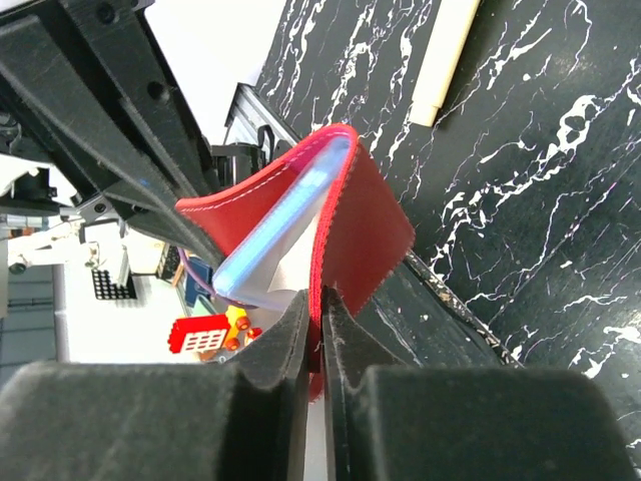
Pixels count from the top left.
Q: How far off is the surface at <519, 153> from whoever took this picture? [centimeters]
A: 34.1 centimeters
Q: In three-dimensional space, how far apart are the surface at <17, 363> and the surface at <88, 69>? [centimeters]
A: 258.3 centimeters
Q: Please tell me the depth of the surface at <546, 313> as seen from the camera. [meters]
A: 0.319 meters
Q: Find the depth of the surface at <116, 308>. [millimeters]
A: 2671 millimeters
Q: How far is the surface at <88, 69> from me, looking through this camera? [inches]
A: 6.4 inches
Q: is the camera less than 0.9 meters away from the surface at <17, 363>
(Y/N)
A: N
